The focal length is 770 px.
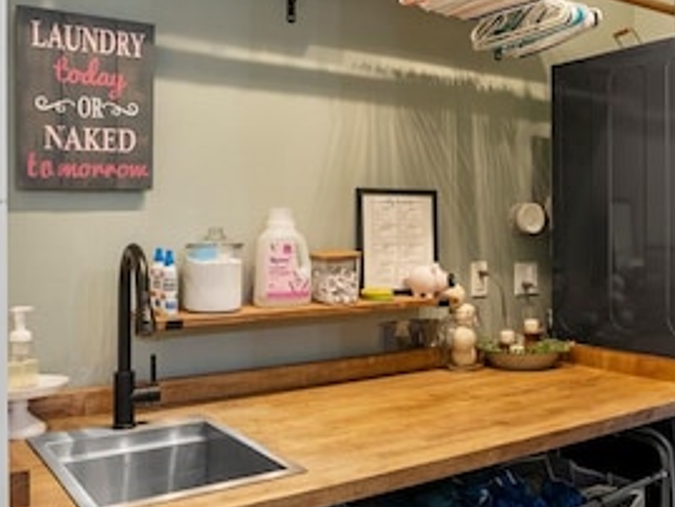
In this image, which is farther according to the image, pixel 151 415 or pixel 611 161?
pixel 611 161

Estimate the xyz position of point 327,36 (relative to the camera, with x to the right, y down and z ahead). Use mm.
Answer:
(-24, -612, 2130)

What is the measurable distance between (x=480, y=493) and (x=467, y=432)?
0.32m

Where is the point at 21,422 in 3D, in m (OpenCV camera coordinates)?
(-0.61, 0.32, 1.57)

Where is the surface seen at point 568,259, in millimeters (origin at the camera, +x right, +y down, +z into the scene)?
(722, 16, 2354)

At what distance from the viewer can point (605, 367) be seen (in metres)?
2.23

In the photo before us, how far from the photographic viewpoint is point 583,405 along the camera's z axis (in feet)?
5.94

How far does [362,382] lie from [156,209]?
28.7 inches

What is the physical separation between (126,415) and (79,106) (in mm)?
692

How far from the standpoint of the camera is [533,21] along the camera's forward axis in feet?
6.74

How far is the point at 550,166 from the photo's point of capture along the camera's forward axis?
103 inches

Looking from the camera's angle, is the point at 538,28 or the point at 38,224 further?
the point at 538,28

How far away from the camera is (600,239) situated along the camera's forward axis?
7.34ft

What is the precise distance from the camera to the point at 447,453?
1.48 m

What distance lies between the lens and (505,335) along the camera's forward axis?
2296 millimetres

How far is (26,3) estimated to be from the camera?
1710mm

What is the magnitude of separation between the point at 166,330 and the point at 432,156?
102 cm

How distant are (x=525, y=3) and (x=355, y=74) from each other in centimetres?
52

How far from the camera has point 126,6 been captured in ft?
5.99

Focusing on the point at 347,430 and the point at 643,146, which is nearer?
the point at 347,430

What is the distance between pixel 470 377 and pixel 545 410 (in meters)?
0.43
